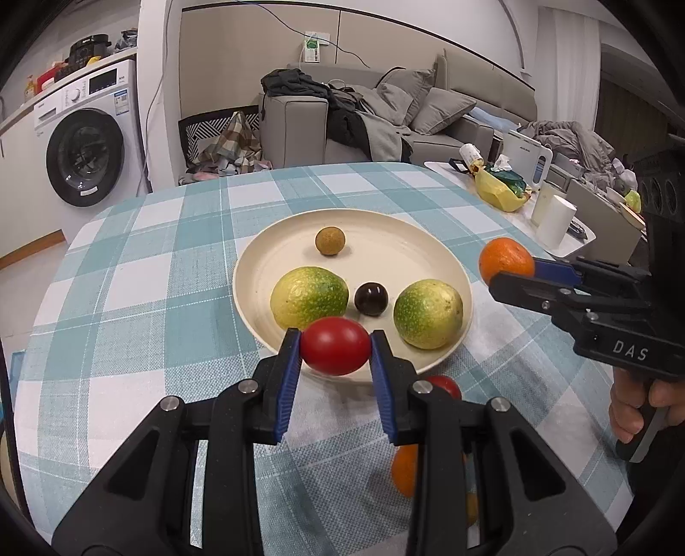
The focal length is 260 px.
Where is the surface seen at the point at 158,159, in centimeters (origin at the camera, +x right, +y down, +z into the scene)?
(-84.0, -51.4, 96.2)

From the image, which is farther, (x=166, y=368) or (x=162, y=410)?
(x=166, y=368)

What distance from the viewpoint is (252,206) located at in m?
0.335

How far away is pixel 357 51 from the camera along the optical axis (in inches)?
54.82

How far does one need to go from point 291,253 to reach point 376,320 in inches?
4.14

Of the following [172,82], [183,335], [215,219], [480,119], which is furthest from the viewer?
[480,119]

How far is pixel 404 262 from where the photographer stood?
0.260 m

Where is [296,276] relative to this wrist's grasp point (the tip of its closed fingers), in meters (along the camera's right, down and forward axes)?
(-0.024, -0.030, 0.034)

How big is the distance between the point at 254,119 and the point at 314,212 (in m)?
1.569

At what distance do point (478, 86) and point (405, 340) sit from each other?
268.2 centimetres

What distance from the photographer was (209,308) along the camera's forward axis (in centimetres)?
19.9

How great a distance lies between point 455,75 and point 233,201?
2.323 meters

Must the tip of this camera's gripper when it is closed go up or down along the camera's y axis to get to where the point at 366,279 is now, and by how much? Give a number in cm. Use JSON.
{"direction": "up", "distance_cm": 2.4}

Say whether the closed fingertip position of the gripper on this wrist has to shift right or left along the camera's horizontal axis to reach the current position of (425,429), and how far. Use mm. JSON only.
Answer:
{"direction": "right", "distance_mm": 26}

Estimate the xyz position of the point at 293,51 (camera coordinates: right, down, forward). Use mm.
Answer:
(-272, -1403, 1266)

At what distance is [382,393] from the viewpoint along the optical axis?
0.086m

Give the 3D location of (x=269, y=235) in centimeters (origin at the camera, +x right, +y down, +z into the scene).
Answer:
(-6.3, -3.1, 24.5)

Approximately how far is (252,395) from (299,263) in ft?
0.577

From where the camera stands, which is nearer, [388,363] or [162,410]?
[162,410]

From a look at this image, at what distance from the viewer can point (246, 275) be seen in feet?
0.682

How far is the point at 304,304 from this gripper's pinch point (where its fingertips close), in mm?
35

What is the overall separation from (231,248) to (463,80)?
2.472 metres

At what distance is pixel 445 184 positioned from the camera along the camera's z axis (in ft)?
1.515

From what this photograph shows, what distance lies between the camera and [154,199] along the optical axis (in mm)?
349

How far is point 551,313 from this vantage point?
4.17 inches

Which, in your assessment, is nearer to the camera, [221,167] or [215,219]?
[215,219]

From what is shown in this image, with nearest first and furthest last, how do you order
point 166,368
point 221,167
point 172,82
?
point 166,368 → point 172,82 → point 221,167
